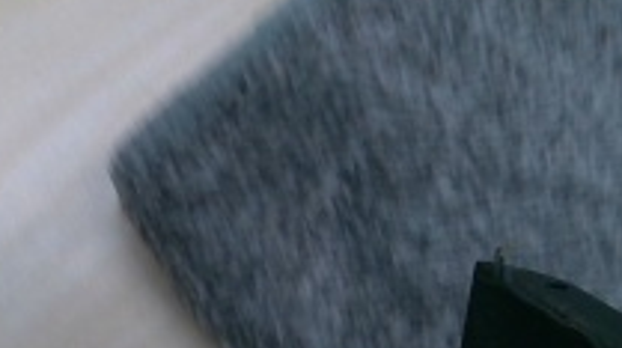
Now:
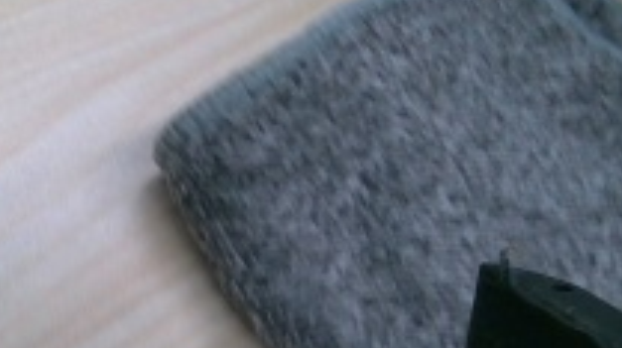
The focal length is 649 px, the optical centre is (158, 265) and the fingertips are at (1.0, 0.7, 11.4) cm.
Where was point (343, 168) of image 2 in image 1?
[316, 169]
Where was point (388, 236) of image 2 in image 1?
[376, 238]
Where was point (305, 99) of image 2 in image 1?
[253, 103]
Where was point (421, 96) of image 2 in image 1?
[415, 67]
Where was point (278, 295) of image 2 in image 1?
[245, 319]
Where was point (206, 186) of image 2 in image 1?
[156, 215]
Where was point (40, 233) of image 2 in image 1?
[12, 279]
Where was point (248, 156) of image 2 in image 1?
[195, 177]
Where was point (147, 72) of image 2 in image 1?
[116, 85]
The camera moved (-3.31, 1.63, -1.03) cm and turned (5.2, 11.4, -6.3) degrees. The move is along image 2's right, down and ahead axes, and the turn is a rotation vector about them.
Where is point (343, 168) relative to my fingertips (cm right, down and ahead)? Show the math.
Match in image 1: (316, 169)
Lens distortion: small
Corrected for the turn = (316, 169) rotated by (-5.2, -11.4, 6.3) degrees = (189, 241)
Disparity in x = 189 - 343 = -154 px
Pixels from centre = 189 - 158 = 31 px
Depth = (focal length * move right - pixels from centre * move ahead) / disparity = (649 * (-3.31) - 31 * (-1.03)) / (-154) = (-2148.19 - (-31.93)) / (-154) = -2116.26 / (-154) = 13.7 cm
Right of the camera = (x - centre x) * depth / focal length = (343 - 158) * 13.7 / 649 = 3.9 cm
Down from the camera = (y - centre y) * depth / focal length = (168 - 265) * 13.7 / 649 = -2.0 cm
From the fingertips = (right, down, depth) - fingertips = (3.9, -2.0, 13.7) - (1.0, 0.7, 11.4) = (2.9, -2.7, 2.3) cm
Between the fingers? no
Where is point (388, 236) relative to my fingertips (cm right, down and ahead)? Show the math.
Match in image 1: (376, 238)
Lens distortion: small
Corrected for the turn = (376, 238) rotated by (-5.2, -11.4, 6.3) degrees = (238, 313)
Disparity in x = 238 - 388 = -150 px
Pixels from centre = 238 - 158 = 80 px
Depth = (focal length * move right - pixels from centre * move ahead) / disparity = (649 * (-3.31) - 80 * (-1.03)) / (-150) = (-2148.19 - (-82.4)) / (-150) = -2065.79 / (-150) = 13.8 cm
Right of the camera = (x - centre x) * depth / focal length = (388 - 158) * 13.8 / 649 = 4.9 cm
Down from the camera = (y - centre y) * depth / focal length = (236 - 265) * 13.8 / 649 = -0.6 cm
From the fingertips = (right, down, depth) - fingertips = (4.9, -0.6, 13.8) - (1.0, 0.7, 11.4) = (3.9, -1.3, 2.4) cm
Between the fingers? no
